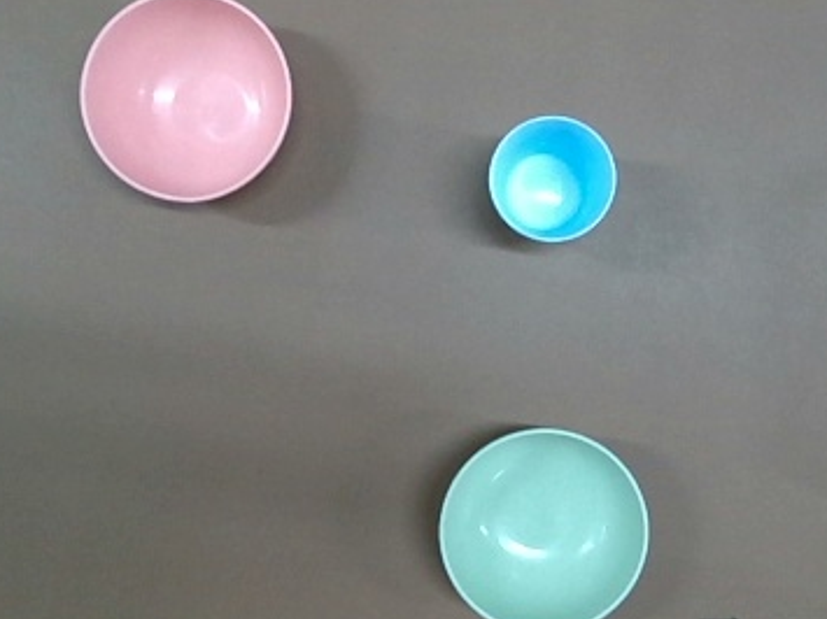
If you measured both the green bowl located at (543,529) and the blue bowl located at (553,173), which would turn out narrower?
Answer:
The blue bowl
Which direction on screen, down or up, brings the green bowl located at (543,529) to the blue bowl located at (553,173)?
Answer:
Up
Right or left? Which way must the blue bowl located at (553,173) be moved for it to appear horizontally centred in the photo?
Answer:
Left
